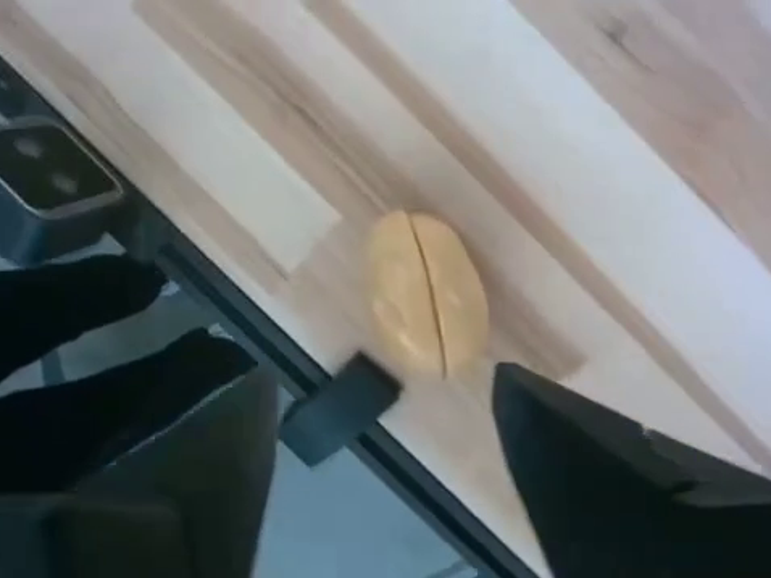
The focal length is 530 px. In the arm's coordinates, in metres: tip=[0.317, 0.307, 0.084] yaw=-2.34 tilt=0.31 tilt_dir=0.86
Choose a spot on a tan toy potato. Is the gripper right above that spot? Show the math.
Tan toy potato: at (429, 309)
Spot straight below the gripper: (428, 292)
Offset right in the image ≈ 0.001 m
Offset up in the image ≈ -0.005 m
Image right, in the arm's axes = (cos(yaw), sin(yaw)) = (cos(-2.34), sin(-2.34)) = (-0.696, -0.718)
Image up, in the arm's axes = (-sin(yaw), cos(yaw)) = (0.718, -0.696)
Move = offset right * image right + offset up * image up = 0.001 * (-0.696, -0.718) + (-0.005) * (0.718, -0.696) = (-0.004, 0.003) m
Goal = tip + move = (0.317, 0.307) + (-0.004, 0.003) = (0.313, 0.310) m
Distance to move = sqrt((-0.004)^2 + 0.003^2) = 0.005 m
Lined up (within 0.02 m)? 0.005 < 0.02, so yes
